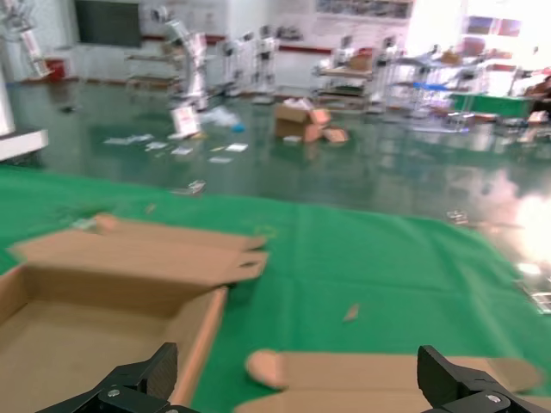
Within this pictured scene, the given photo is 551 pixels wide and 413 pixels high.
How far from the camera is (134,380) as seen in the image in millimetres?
111

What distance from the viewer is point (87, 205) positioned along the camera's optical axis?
0.66 meters

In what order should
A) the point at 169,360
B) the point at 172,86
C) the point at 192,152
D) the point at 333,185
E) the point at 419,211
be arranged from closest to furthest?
the point at 169,360
the point at 419,211
the point at 333,185
the point at 192,152
the point at 172,86

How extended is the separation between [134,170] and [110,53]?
11.719 ft

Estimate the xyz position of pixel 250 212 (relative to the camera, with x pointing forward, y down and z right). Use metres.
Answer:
(0.693, 0.009, -0.054)

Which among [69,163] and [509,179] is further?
[509,179]

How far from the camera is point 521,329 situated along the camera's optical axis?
44.1cm

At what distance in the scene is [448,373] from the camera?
12.0 cm

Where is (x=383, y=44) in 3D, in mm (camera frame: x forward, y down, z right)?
(5068, -2491, 1607)

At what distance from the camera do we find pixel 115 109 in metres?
4.47

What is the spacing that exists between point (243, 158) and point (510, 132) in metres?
4.13

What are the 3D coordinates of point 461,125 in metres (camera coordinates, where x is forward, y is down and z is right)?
(4.859, -1.214, 2.666)

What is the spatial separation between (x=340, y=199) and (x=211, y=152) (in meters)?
1.46

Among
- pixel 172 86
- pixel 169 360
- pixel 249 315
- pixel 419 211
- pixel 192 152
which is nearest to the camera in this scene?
pixel 169 360

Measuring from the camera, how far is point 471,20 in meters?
4.79

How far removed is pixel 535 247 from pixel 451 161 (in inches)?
66.09

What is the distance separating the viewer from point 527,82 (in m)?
4.70

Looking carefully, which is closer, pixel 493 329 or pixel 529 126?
pixel 493 329

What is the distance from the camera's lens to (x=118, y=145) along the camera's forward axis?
10.920ft

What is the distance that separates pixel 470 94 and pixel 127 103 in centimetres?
473.9

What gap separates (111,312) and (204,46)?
190.67 inches

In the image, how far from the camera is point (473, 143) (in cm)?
440.0

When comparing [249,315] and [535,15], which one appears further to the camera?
[535,15]
